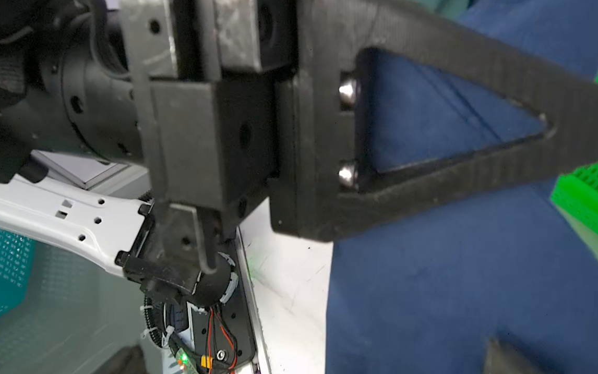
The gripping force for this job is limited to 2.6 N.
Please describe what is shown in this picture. The picture shows a close view of a black robotic gripper with a triangular opening above a dark blue cloth and a white surface, with a white robot arm segment, exposed wiring and parts of green and teal objects also visible.
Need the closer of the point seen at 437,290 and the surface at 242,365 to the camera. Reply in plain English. The point seen at 437,290 is nearer the lens.
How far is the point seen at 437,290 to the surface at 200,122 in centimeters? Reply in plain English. Somewhere around 8.0 centimetres.
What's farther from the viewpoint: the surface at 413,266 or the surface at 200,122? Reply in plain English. The surface at 413,266 is further away.
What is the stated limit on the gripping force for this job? 2.6 N
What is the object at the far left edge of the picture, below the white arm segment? It is part of a teal, perforated plastic item that resembles a basket.
